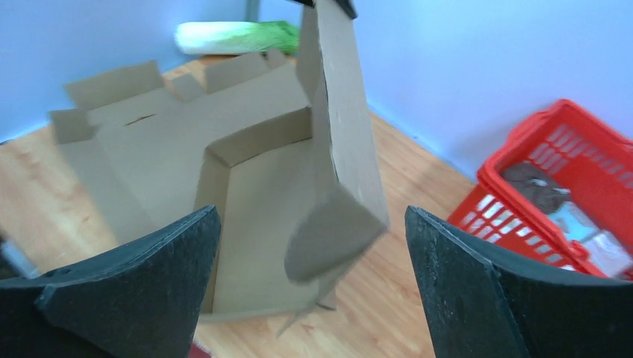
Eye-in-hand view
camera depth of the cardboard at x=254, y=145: 529 millimeters
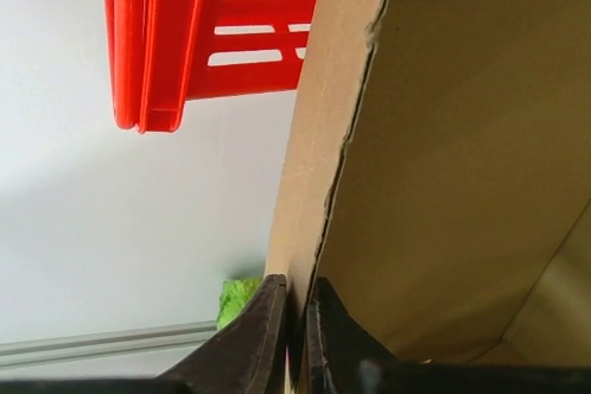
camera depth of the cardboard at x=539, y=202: 222 millimeters
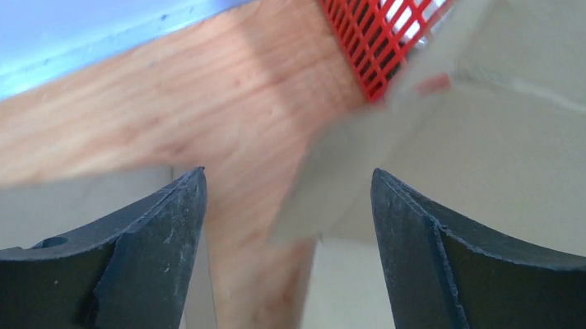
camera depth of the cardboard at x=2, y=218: 328 millimeters
